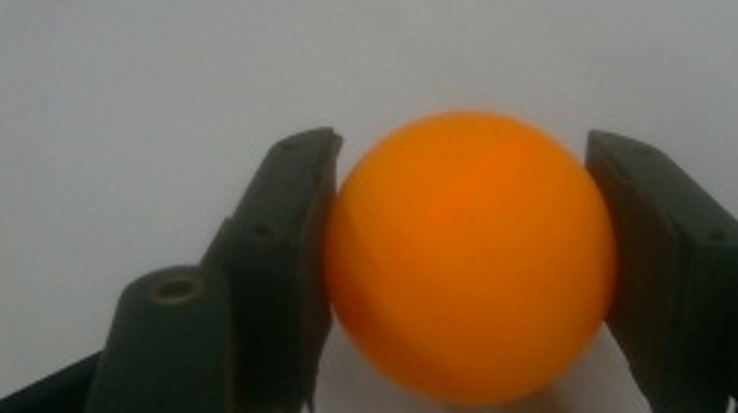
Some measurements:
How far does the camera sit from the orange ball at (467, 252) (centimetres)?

About 6.9 centimetres.

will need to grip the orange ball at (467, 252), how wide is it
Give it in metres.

About 0.034 metres.

